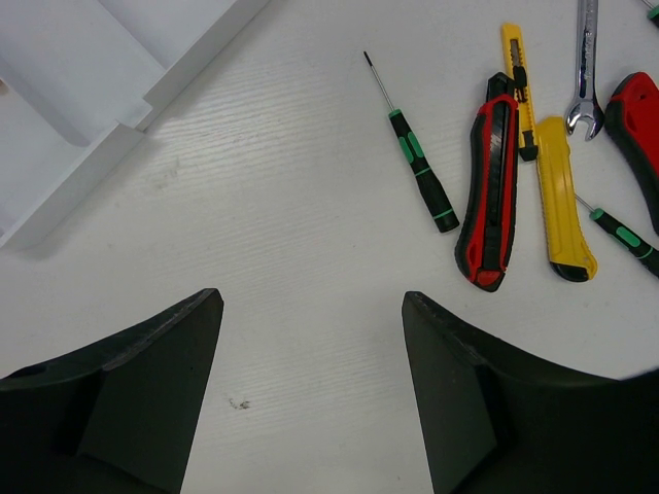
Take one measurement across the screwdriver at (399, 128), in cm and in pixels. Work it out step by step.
Real size ≈ 14.2 cm
Edge pixels: (365, 59), (451, 230)
Size in pixels = √((451 - 365)² + (230 - 59)²) = 191 px
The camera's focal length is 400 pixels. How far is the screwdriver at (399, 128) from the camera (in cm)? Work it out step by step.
Depth = focal length · real size / size in pixels = 400 · 14.2 / 191 = 29.7 cm
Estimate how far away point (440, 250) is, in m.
0.31
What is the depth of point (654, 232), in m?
0.31
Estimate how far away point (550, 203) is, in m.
0.30
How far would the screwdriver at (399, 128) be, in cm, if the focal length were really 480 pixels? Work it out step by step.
Depth = focal length · real size / size in pixels = 480 · 14.2 / 191 = 35.7 cm
